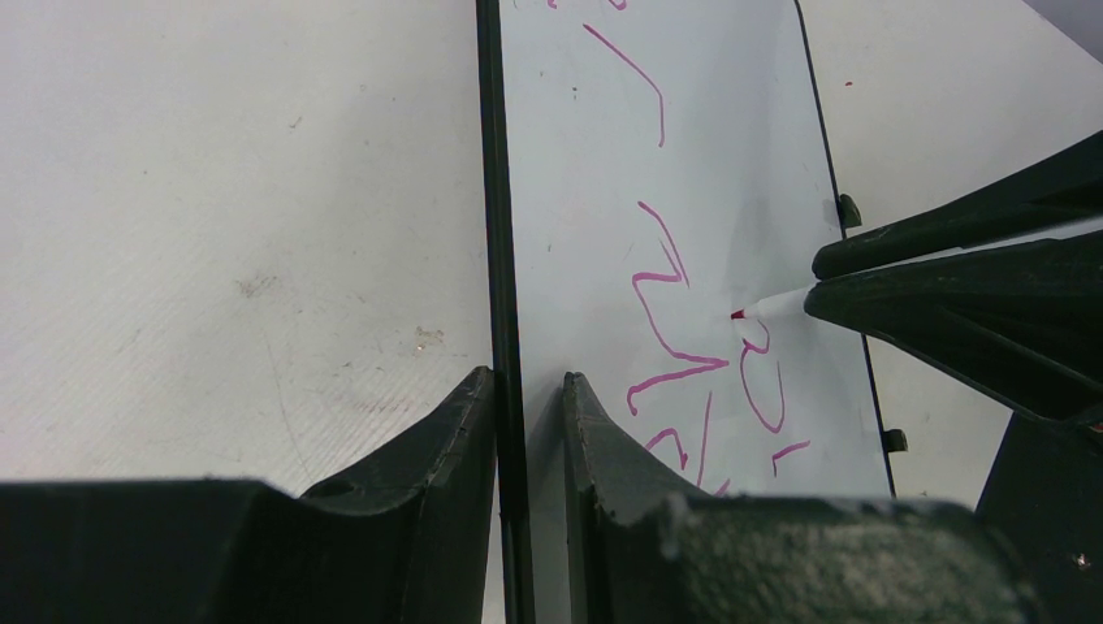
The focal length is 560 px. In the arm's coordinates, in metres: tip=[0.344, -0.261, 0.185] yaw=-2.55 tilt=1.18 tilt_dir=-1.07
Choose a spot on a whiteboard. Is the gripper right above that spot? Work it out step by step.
Whiteboard: pixel (671, 191)
Spot straight below the gripper: (528, 383)
Gap right in the image ≈ 0.057 m
Gap up in the image ≈ 0.078 m
Image right, in the arm's axes = (cos(yaw), sin(yaw)) = (cos(-2.55), sin(-2.55)) = (-0.830, -0.558)
Image up, in the arm's axes = (-sin(yaw), cos(yaw)) = (0.558, -0.830)
Move = gap right × image right + gap up × image up = 0.057 × (-0.830, -0.558) + 0.078 × (0.558, -0.830) = (-0.004, -0.097) m
Goal = tip + move = (0.344, -0.261) + (-0.004, -0.097) = (0.340, -0.358) m
Distance to move = √((-0.004)² + (-0.097)²) = 0.097 m
Lined up (within 0.02 m)? 0.097 ≥ 0.02, so no
